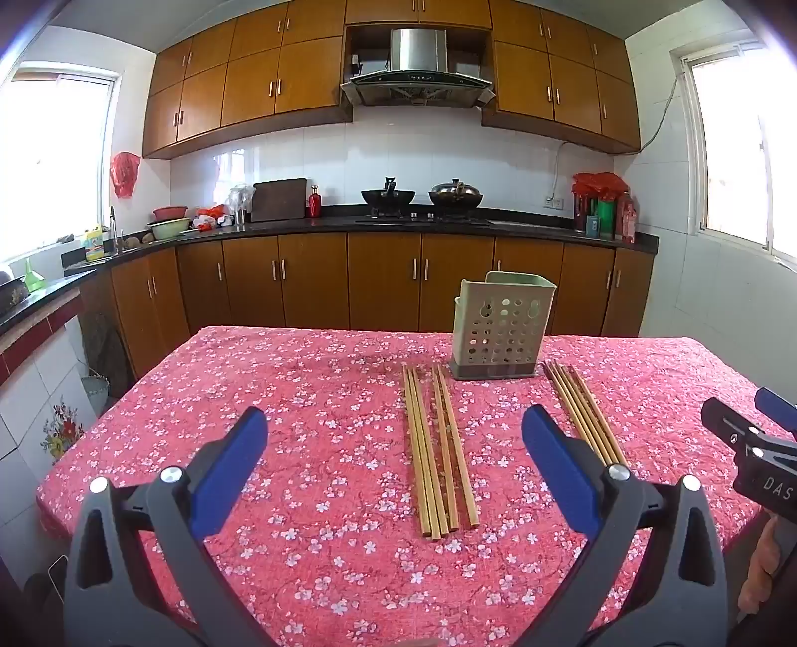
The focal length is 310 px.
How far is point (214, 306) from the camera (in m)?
1.654
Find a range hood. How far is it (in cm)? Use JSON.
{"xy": [419, 77], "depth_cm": 125.4}
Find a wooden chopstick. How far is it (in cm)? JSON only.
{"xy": [444, 387], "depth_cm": 39.2}
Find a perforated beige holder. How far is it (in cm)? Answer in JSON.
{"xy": [502, 313], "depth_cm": 38.2}
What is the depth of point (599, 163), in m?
1.725
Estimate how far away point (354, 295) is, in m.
1.605
